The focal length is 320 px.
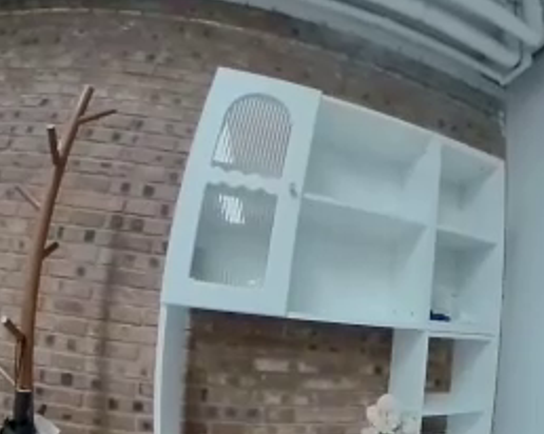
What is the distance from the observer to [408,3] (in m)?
1.165

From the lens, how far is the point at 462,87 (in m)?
1.468

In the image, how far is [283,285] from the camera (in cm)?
79.5

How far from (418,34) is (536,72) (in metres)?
0.692

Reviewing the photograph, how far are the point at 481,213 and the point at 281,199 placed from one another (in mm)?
753

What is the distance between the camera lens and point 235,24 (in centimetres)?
142.0

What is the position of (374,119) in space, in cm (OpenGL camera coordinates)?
(30.2, 32.0, -98.6)

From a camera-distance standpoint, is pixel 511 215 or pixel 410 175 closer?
pixel 410 175

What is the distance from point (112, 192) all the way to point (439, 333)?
1.184m

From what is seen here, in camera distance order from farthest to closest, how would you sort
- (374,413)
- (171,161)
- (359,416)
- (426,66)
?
1. (426,66)
2. (171,161)
3. (359,416)
4. (374,413)

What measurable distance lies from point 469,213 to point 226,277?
937 millimetres

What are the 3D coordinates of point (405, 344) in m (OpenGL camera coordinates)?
(0.409, -0.404, -0.895)

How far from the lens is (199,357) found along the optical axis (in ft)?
3.411

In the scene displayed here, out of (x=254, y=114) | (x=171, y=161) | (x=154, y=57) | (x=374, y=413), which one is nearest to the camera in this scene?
(x=374, y=413)

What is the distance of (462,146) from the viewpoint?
975 millimetres

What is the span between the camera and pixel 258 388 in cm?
101.8

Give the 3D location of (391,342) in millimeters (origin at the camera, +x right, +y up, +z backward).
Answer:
(428, -470, -1076)

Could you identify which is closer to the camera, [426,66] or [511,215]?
[511,215]

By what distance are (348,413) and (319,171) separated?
0.891 meters

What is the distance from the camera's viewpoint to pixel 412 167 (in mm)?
1112

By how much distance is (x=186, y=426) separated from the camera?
3.195 feet

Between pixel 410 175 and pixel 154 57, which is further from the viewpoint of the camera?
pixel 154 57

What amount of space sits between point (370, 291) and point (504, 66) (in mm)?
1278
